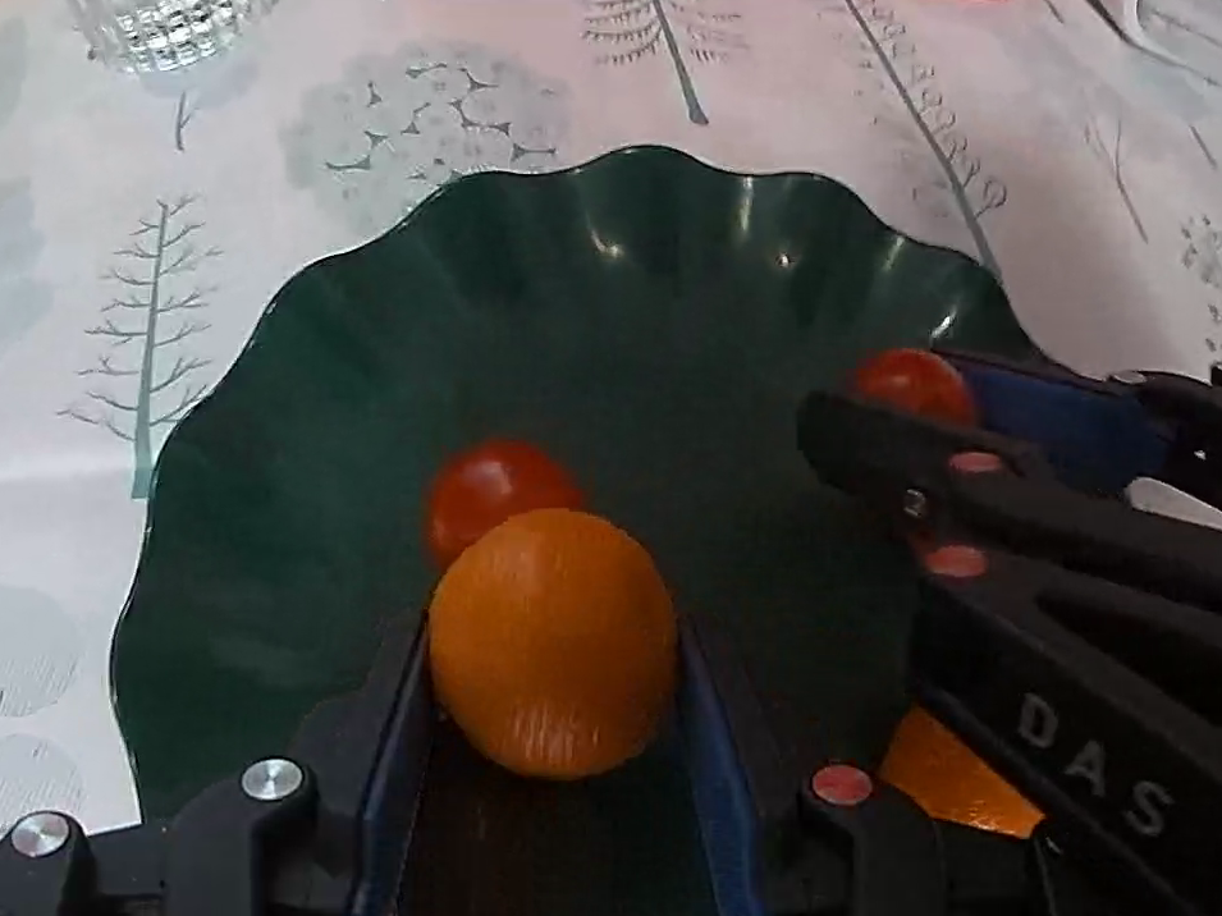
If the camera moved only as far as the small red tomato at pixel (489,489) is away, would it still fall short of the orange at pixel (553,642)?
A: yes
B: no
B

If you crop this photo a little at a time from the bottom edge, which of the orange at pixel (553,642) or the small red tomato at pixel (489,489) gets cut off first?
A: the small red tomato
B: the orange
B

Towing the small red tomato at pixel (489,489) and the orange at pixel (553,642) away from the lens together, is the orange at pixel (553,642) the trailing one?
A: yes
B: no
A

